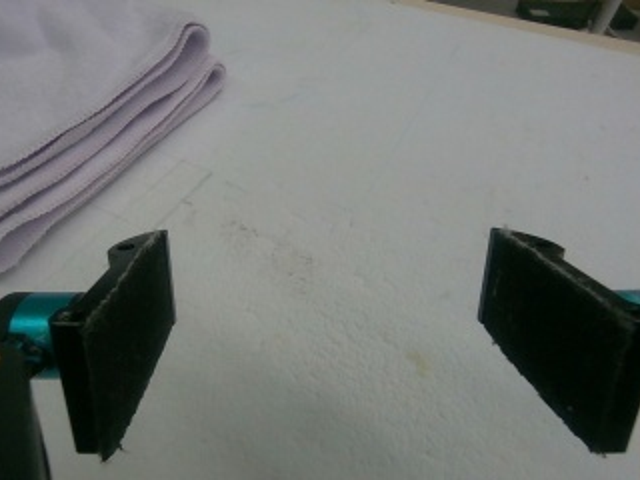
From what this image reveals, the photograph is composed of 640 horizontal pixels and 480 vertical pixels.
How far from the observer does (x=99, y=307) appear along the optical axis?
0.222 feet

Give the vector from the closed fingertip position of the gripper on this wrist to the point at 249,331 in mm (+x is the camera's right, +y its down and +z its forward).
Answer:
(-26, 28, 50)

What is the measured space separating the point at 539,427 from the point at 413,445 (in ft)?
0.141

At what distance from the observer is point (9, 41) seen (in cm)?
21.5

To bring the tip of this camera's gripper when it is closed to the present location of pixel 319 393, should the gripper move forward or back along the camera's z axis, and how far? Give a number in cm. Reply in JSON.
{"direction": "forward", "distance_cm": 3.7}

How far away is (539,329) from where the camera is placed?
0.087 meters

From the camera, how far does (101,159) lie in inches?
7.94

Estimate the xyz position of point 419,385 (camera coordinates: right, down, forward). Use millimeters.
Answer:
(34, 50, 155)

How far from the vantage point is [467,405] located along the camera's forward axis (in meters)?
0.151

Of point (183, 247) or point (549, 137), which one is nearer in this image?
point (183, 247)

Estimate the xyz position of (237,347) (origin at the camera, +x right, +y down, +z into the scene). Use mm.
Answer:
(-31, 39, 158)

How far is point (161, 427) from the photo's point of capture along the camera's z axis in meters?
0.138

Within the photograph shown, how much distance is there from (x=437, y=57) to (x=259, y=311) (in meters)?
0.241

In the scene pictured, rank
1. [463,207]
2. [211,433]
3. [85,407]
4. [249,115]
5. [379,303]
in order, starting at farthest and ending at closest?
[249,115], [463,207], [379,303], [211,433], [85,407]

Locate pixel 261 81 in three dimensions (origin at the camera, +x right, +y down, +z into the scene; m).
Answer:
(-0.039, -0.105, 0.284)

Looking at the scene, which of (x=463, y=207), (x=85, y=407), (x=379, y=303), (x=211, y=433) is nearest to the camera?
(x=85, y=407)

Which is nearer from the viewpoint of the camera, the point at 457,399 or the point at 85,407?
the point at 85,407

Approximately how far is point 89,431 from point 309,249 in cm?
13.3

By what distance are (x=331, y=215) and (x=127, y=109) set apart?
0.378ft

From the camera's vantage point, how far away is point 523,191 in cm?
22.6

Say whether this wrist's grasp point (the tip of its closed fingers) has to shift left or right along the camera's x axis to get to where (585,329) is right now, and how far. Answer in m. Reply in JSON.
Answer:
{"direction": "right", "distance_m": 0.045}

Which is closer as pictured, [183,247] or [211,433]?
[211,433]

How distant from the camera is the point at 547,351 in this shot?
8.5 centimetres

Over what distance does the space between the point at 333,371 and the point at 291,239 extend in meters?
0.064

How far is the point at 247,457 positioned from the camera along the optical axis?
134 mm

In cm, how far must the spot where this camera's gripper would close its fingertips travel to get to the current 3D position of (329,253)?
7.8

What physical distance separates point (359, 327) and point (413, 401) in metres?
0.032
